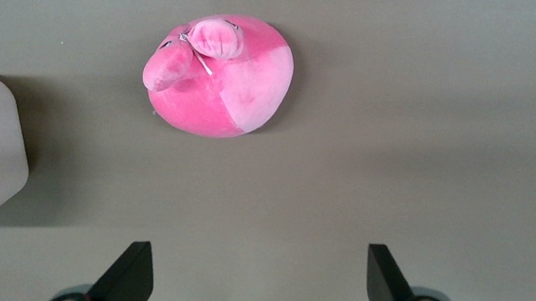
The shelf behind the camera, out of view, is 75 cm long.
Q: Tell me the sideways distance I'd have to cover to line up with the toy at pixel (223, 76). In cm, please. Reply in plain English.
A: 5.7 cm left, roughly.
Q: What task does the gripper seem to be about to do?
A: Picking up an object
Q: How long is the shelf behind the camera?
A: 75 cm
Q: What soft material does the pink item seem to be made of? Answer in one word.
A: Plush
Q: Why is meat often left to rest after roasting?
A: Resting lets the juices spread back through the meat so it stays moist when cut.
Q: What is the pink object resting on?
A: A plain grey surface
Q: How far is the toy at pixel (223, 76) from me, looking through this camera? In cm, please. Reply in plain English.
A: 40.1 cm from the camera.
